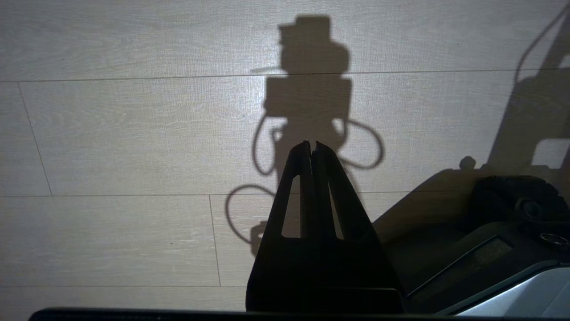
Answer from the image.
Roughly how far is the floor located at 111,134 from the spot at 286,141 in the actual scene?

289 mm

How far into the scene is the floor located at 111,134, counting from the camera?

479 mm

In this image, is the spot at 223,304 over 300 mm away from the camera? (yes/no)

yes

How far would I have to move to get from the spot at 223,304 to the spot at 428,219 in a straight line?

425 mm

